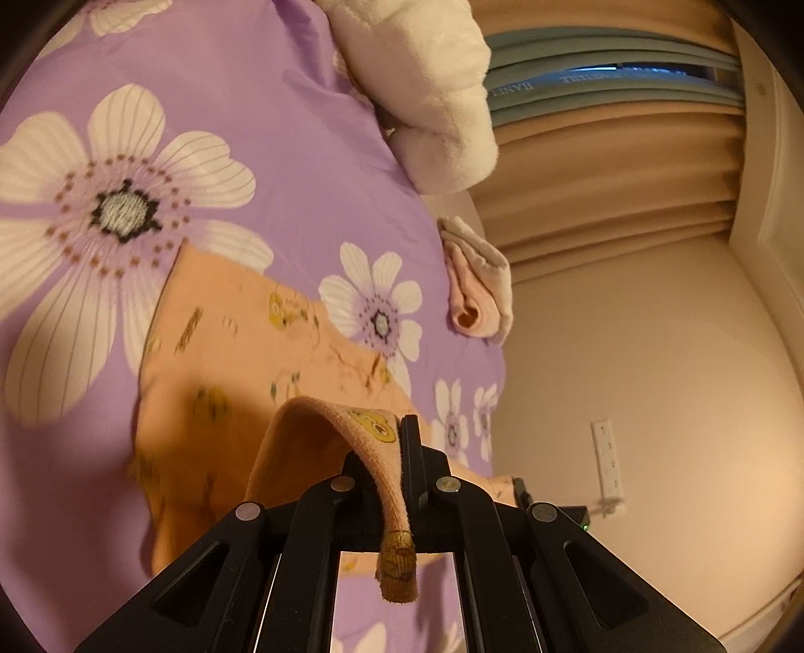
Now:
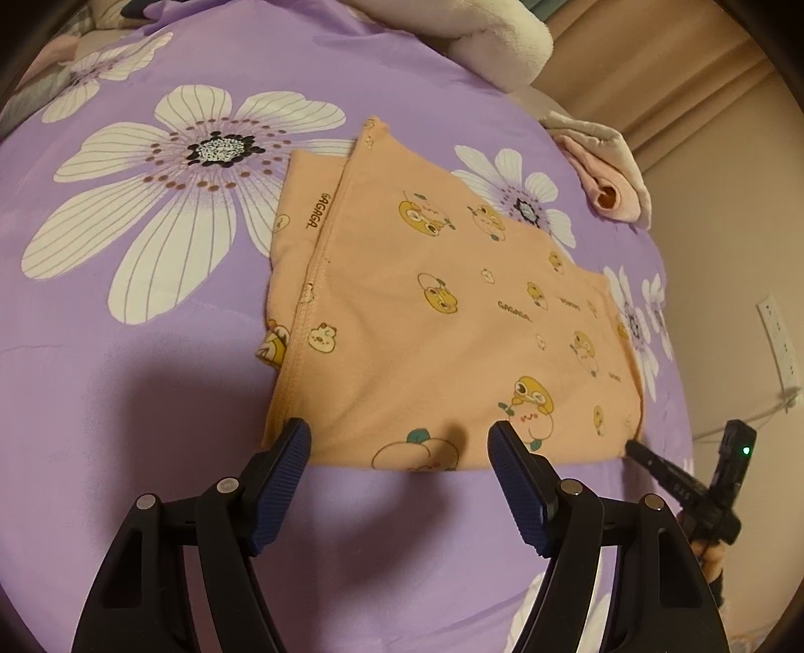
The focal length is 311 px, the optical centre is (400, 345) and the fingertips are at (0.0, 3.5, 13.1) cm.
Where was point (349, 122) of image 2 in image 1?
[254, 201]
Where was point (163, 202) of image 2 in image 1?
[56, 276]
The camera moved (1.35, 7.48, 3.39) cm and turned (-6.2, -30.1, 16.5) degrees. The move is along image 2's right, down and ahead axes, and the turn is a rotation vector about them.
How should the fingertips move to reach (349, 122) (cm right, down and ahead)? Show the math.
Same point in image 1: (254, 201)
Lens distortion: too large to triangulate
Depth ~ 23.2 cm
Right of the camera ~ -4.8 cm
Down from the camera ~ -20.8 cm
Offset = (right, down, depth) - fingertips = (-4.8, -20.8, 23.2) - (0.0, 3.5, 13.1) = (-4.8, -24.3, 10.1) cm
Between the fingers? no
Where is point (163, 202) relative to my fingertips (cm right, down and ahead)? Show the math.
Same point in image 1: (56, 276)
Lens distortion: too large to triangulate
Depth ~ 12.0 cm
Right of the camera ~ -13.1 cm
Down from the camera ~ -7.9 cm
Offset = (right, down, depth) - fingertips = (-13.1, -7.9, 12.0) - (0.0, 3.5, 13.1) = (-13.1, -11.4, -1.1) cm
Between the fingers? no
